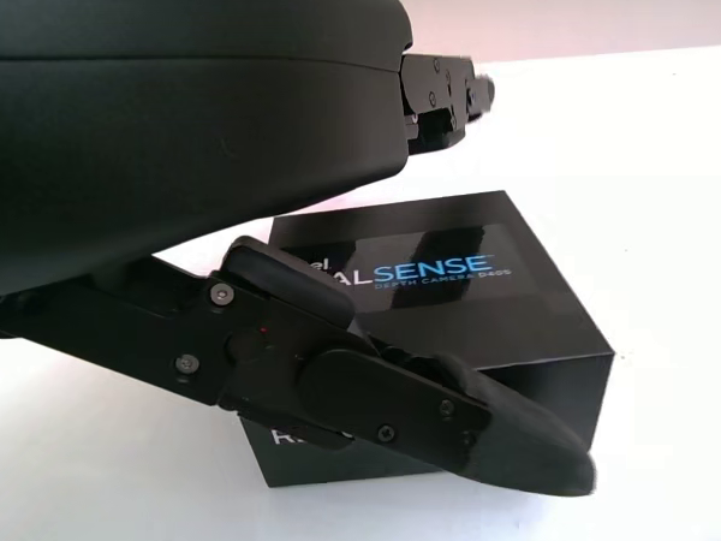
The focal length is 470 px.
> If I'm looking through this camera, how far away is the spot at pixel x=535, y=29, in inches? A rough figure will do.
15 inches.
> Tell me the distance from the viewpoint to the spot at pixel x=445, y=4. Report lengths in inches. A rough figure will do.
15 inches.
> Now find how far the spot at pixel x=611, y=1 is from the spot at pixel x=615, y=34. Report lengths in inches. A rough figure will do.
1 inch.
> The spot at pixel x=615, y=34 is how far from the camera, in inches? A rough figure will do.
15 inches.
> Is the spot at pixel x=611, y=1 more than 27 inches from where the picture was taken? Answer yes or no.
No.
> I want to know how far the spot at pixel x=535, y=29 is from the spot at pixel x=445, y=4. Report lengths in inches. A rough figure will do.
3 inches.
